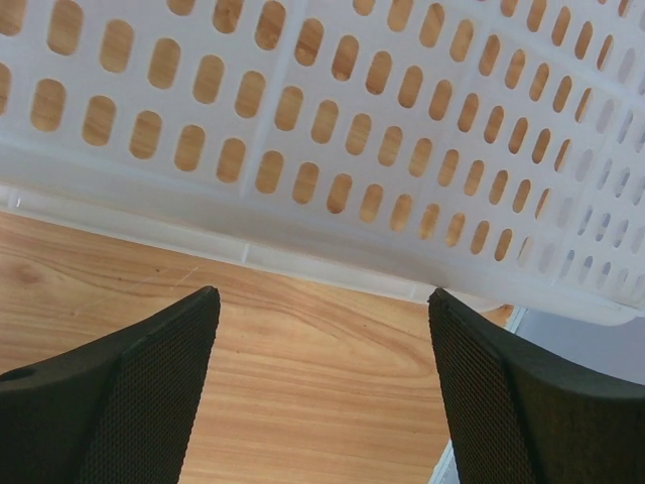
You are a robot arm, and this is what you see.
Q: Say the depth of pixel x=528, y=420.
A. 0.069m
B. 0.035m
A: A
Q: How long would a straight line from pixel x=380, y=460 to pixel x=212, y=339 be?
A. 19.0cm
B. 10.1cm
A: A
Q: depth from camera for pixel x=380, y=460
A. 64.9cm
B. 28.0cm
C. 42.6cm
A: B
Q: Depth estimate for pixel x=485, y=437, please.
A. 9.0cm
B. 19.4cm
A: A
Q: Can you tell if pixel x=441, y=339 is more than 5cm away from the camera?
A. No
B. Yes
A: B
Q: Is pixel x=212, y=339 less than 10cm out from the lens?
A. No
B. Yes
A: A
